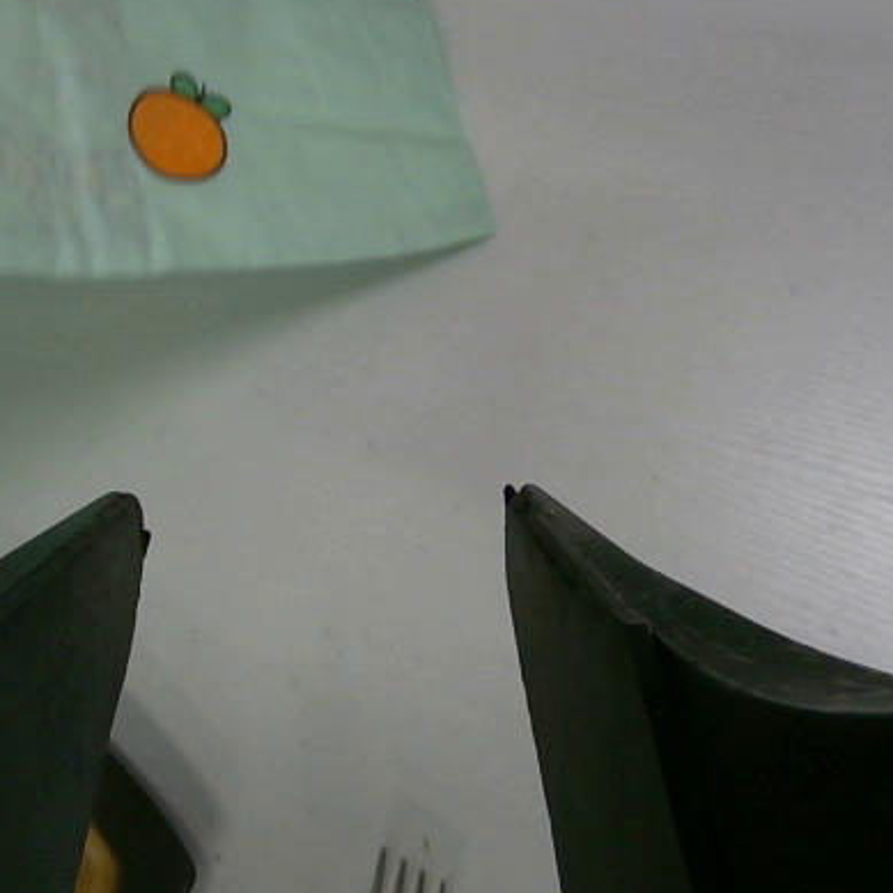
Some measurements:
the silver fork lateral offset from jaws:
1.2 cm right
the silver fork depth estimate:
27.4 cm
